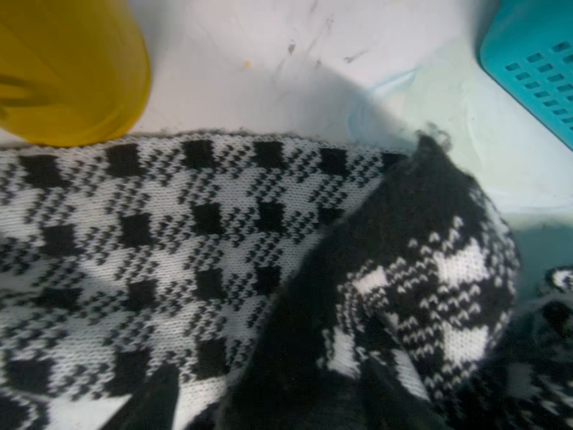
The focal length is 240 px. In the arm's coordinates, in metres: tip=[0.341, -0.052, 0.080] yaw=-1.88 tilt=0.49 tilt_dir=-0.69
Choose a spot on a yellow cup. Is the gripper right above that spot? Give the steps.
Yellow cup: at (44, 66)
Going straight down, the gripper lands at: (250, 311)
Error right in the picture ≈ -0.076 m
Error up in the picture ≈ 0.103 m
Picture right, in the arm's axes = (cos(yaw), sin(yaw)) = (cos(-1.88), sin(-1.88)) = (-0.304, -0.953)
Picture up, in the arm's axes = (-sin(yaw), cos(yaw)) = (0.953, -0.304)
Move = error right × picture right + error up × picture up = -0.076 × (-0.304, -0.953) + 0.103 × (0.953, -0.304) = (0.121, 0.041) m
Target = tip + move = (0.341, -0.052) + (0.121, 0.041) = (0.462, -0.011) m
Length of the move = √(0.121² + 0.041²) = 0.128 m
Lined up (within 0.02 m)? 0.128 ≥ 0.02, so no
